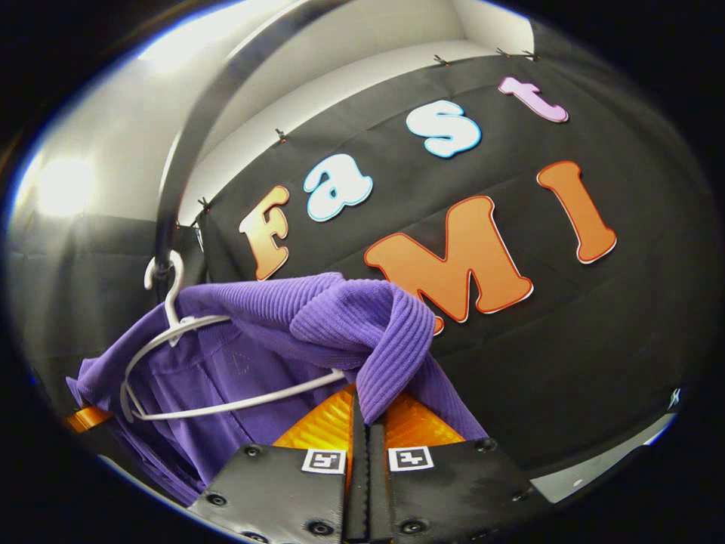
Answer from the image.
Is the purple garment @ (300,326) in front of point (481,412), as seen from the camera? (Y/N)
Y

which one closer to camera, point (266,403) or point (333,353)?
point (333,353)

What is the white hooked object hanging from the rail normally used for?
Hanging up clothes

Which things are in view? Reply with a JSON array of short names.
["purple garment", "white hanger", "metal rail", "black backdrop", "cut-out letters", "gripper", "bright light"]

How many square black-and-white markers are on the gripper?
Two

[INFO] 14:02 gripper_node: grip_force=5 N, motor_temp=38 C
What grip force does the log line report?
5 N

